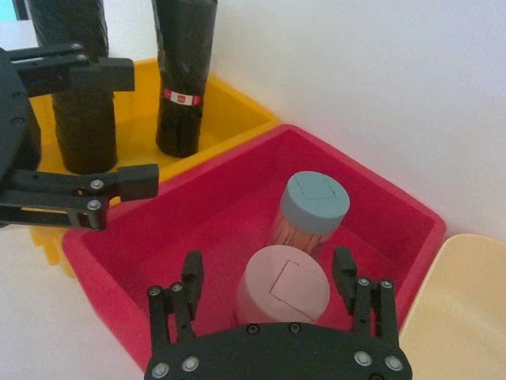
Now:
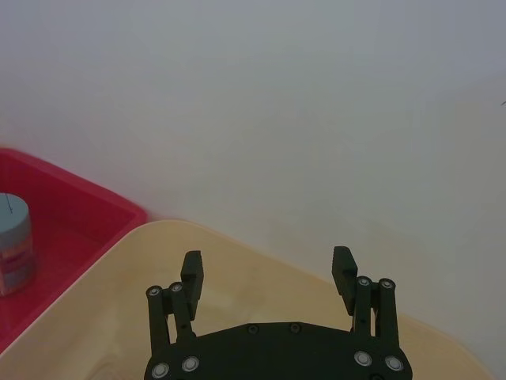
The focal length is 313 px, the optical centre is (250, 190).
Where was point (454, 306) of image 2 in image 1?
out of view
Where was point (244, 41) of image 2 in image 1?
out of view
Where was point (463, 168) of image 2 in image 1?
out of view
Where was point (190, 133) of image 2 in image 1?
out of view
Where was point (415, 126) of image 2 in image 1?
out of view
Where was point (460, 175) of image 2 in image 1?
out of view
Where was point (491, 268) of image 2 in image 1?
out of view
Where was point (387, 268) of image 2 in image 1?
out of view
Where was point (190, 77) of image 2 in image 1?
out of view
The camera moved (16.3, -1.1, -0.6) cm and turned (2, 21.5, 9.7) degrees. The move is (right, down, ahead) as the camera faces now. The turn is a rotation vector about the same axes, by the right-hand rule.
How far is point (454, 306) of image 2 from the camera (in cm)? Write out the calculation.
In image 1: out of view, so can't triangulate
Depth by eye: about 23.3 cm
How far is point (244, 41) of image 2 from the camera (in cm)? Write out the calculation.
In image 1: out of view, so can't triangulate
Depth by eye: about 19.4 cm
